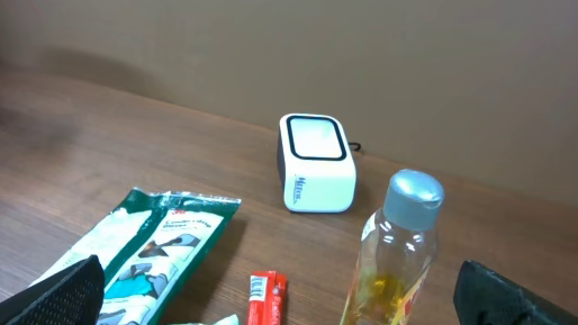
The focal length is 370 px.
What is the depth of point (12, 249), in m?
0.345
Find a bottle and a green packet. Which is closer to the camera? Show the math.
Bottle: at (397, 255), depth ≈ 20.8 cm
Green packet: at (152, 241), depth ≈ 34.1 cm
Compare the depths: 20.8 < 34.1
Closer: bottle
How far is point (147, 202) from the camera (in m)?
0.417
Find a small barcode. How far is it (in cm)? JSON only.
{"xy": [259, 280], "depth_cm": 32.9}
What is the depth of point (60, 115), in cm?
63.9
